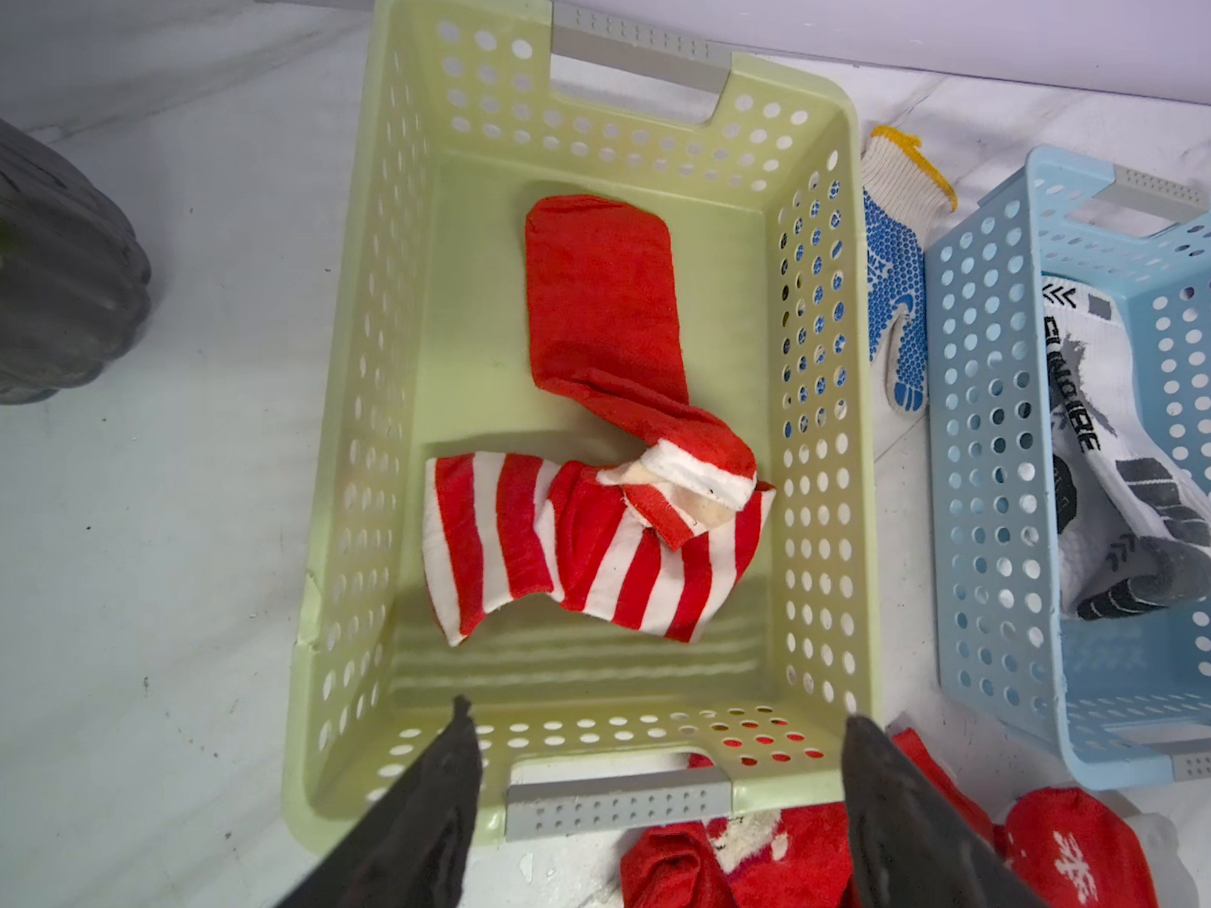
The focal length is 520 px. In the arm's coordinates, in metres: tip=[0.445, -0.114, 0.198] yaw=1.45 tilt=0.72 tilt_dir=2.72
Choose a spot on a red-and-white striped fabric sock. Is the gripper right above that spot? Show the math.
Red-and-white striped fabric sock: pixel (529, 529)
Going straight down, the gripper lands at: (582, 637)
Gap right in the picture: about -0.029 m
Gap up in the picture: about 0.046 m
Picture right, in the arm's axes = (cos(yaw), sin(yaw)) = (cos(1.45), sin(1.45)) = (0.121, 0.993)
Picture up, in the arm's axes = (-sin(yaw), cos(yaw)) = (-0.993, 0.121)
Move = gap right * picture right + gap up * picture up = -0.029 * (0.121, 0.993) + 0.046 * (-0.993, 0.121) = (-0.049, -0.023) m
Goal = tip + move = (0.445, -0.114) + (-0.049, -0.023) = (0.396, -0.137) m
Distance to move = sqrt((-0.049)^2 + (-0.023)^2) = 0.054 m
Lined up (within 0.02 m)? 0.054 >= 0.02, so no
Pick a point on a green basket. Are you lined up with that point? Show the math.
Green basket: pixel (473, 142)
Going straight down, the gripper lands at: (582, 637)
Gap right in the picture: about -0.067 m
Gap up in the picture: about 0.234 m
Picture right, in the arm's axes = (cos(yaw), sin(yaw)) = (cos(1.45), sin(1.45)) = (0.121, 0.993)
Picture up, in the arm's axes = (-sin(yaw), cos(yaw)) = (-0.993, 0.121)
Move = gap right * picture right + gap up * picture up = -0.067 * (0.121, 0.993) + 0.234 * (-0.993, 0.121) = (-0.240, -0.038) m
Goal = tip + move = (0.445, -0.114) + (-0.240, -0.038) = (0.205, -0.152) m
Distance to move = sqrt((-0.240)^2 + (-0.038)^2) = 0.243 m
Lined up (within 0.02 m)? 0.243 >= 0.02, so no
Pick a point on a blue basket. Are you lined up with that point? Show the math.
Blue basket: pixel (1205, 688)
Going straight down, the gripper lands at: (582, 637)
Gap right in the picture: about 0.402 m
Gap up in the picture: about -0.041 m
Picture right, in the arm's axes = (cos(yaw), sin(yaw)) = (cos(1.45), sin(1.45)) = (0.121, 0.993)
Picture up, in the arm's axes = (-sin(yaw), cos(yaw)) = (-0.993, 0.121)
Move = gap right * picture right + gap up * picture up = 0.402 * (0.121, 0.993) + (-0.041) * (-0.993, 0.121) = (0.089, 0.394) m
Goal = tip + move = (0.445, -0.114) + (0.089, 0.394) = (0.534, 0.280) m
Distance to move = sqrt(0.089^2 + 0.394^2) = 0.404 m
Lined up (within 0.02 m)? 0.404 >= 0.02, so no
